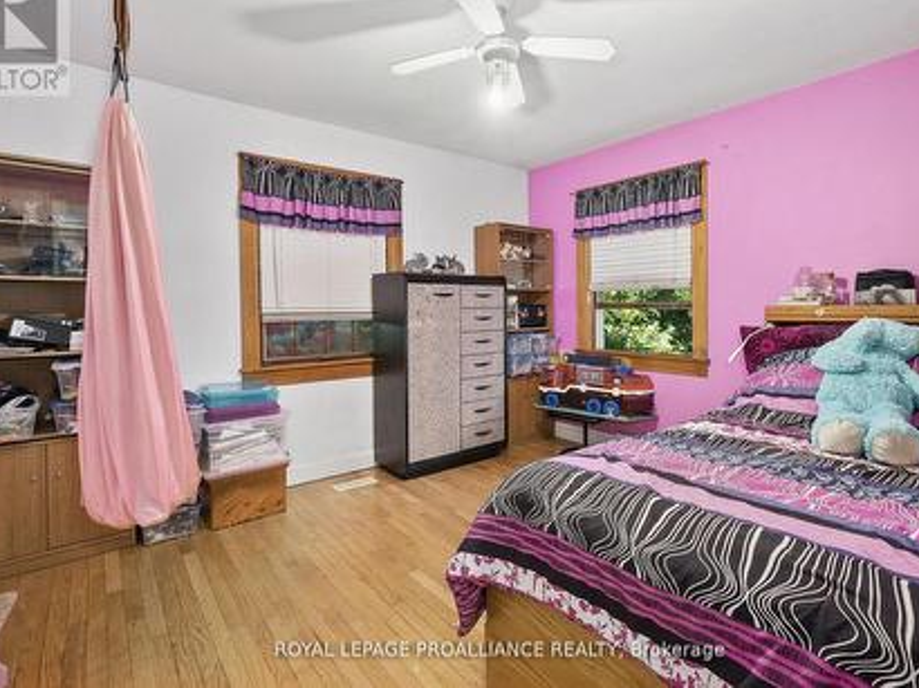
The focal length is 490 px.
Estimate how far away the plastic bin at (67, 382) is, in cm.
239.6
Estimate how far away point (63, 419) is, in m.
2.357
